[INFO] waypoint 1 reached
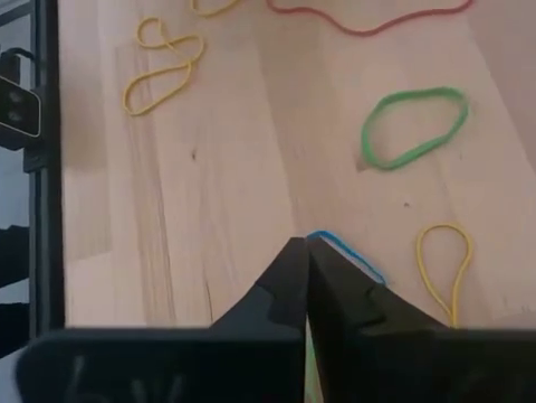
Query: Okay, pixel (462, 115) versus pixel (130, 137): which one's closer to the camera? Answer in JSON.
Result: {"estimate": "pixel (462, 115)"}
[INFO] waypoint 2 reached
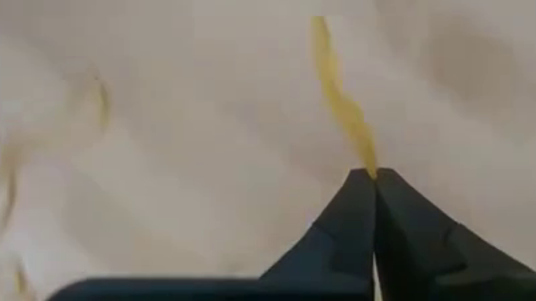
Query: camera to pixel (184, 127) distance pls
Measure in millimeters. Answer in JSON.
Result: {"estimate_mm": 289}
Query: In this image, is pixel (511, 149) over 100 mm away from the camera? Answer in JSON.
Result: {"estimate": true}
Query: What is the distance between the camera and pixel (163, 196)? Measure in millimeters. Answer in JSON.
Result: {"estimate_mm": 298}
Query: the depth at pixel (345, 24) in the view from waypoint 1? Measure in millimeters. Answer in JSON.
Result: {"estimate_mm": 257}
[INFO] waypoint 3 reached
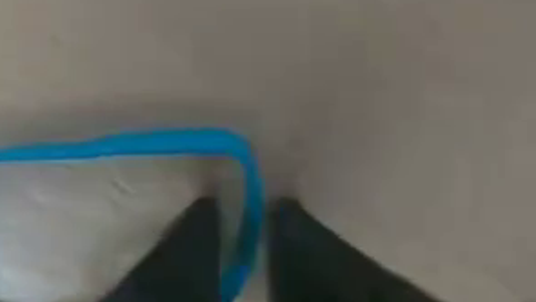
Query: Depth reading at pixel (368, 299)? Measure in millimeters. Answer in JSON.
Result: {"estimate_mm": 68}
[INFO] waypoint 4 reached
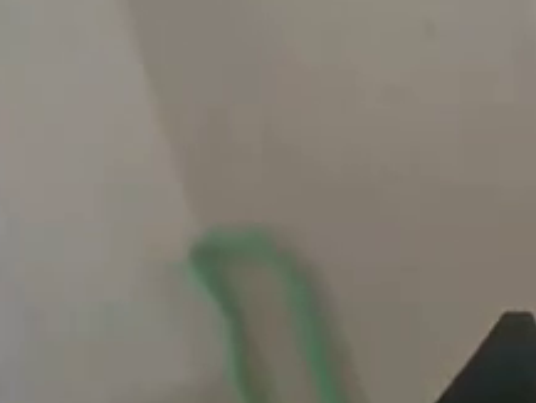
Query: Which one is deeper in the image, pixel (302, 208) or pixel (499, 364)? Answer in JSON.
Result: {"estimate": "pixel (302, 208)"}
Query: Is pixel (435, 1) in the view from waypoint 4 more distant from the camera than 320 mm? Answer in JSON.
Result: {"estimate": false}
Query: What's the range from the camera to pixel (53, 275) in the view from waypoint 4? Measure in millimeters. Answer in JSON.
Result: {"estimate_mm": 219}
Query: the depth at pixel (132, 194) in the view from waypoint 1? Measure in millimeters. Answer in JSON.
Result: {"estimate_mm": 275}
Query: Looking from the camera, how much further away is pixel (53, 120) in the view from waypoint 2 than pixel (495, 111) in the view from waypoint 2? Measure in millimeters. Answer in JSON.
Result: {"estimate_mm": 71}
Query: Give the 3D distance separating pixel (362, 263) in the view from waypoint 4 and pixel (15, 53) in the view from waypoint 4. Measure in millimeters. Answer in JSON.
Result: {"estimate_mm": 100}
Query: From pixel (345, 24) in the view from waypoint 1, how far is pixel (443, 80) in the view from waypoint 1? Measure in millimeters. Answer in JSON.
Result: {"estimate_mm": 80}
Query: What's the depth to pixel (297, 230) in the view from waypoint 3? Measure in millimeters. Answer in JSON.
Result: {"estimate_mm": 86}
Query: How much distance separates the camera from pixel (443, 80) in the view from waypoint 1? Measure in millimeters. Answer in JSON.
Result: {"estimate_mm": 228}
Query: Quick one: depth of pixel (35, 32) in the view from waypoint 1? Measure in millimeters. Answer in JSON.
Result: {"estimate_mm": 350}
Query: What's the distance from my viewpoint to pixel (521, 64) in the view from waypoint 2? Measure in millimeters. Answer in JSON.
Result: {"estimate_mm": 234}
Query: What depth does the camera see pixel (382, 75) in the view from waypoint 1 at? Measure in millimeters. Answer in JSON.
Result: {"estimate_mm": 240}
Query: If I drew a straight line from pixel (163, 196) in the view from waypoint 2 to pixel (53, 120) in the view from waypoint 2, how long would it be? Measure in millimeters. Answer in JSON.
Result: {"estimate_mm": 92}
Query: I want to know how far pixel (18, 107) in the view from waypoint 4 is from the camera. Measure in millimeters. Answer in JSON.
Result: {"estimate_mm": 219}
